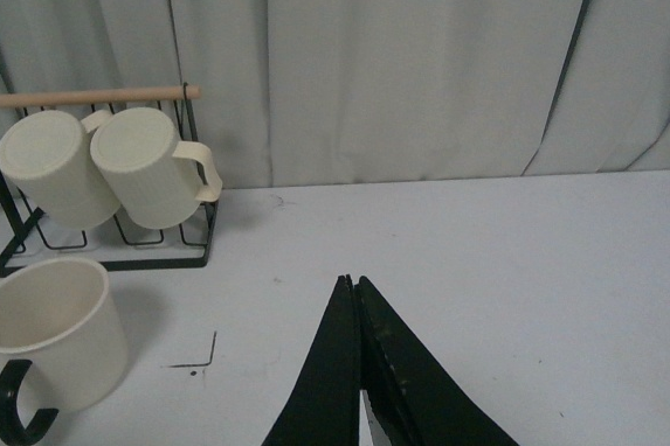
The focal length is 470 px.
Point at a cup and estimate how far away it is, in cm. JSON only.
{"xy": [50, 320], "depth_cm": 38.4}
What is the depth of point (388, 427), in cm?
7.2
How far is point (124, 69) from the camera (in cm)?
49.7
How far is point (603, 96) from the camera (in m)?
0.535
